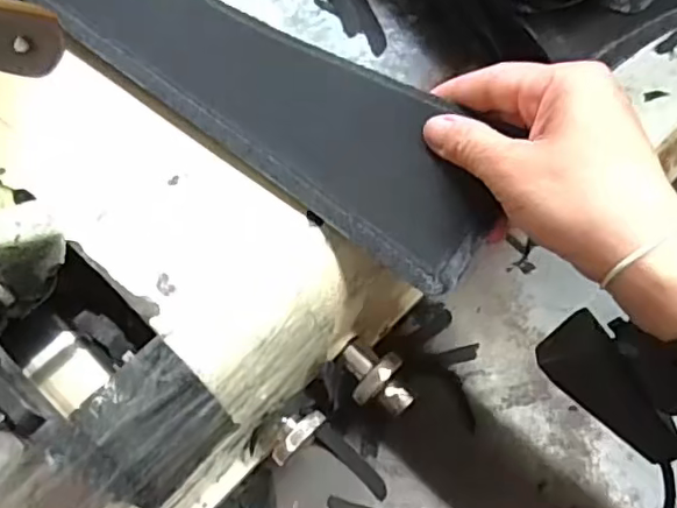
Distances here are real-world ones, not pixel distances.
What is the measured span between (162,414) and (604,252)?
7.48 inches

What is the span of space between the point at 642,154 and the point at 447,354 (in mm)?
212

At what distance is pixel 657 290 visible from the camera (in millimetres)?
239

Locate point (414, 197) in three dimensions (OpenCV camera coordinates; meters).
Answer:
(0.035, -0.026, 0.307)

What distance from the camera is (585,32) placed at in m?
0.284

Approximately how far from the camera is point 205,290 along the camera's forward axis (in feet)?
0.962

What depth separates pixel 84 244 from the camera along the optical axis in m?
0.293

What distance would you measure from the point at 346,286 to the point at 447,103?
99 millimetres

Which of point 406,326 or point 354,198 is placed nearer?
point 354,198

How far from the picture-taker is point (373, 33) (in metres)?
0.348

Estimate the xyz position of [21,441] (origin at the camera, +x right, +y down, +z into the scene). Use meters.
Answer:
(-0.127, 0.075, 0.257)

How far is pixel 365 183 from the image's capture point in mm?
307

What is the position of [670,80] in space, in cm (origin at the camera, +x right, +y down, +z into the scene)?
(25.4, -13.1, 51.8)

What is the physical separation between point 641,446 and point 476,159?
146 mm

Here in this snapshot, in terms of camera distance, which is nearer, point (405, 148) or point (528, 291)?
point (405, 148)

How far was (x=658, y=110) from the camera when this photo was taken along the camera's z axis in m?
0.511

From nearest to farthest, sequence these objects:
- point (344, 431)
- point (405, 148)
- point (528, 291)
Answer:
point (405, 148) → point (344, 431) → point (528, 291)

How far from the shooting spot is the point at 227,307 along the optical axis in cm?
29.5

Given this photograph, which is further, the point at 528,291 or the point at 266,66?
the point at 528,291

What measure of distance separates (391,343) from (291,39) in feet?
0.647

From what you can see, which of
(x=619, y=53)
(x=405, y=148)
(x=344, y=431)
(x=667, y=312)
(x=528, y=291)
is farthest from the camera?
(x=528, y=291)

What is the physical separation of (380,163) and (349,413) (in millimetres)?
174

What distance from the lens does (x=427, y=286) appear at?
0.295 meters
